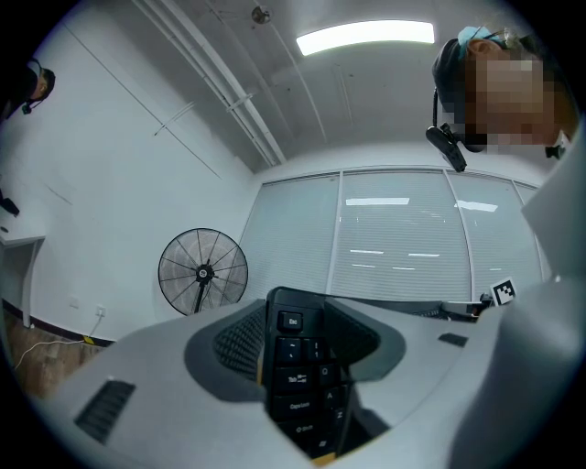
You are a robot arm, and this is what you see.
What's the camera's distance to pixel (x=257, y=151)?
Around 1.616 m.
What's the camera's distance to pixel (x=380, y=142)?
Around 1.202 m.
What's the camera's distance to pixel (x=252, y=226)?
Around 1.416 m.
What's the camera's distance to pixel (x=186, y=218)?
Around 0.995 m.
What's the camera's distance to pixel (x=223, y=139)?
Around 1.171 m.
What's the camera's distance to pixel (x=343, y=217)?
Around 1.070 m.
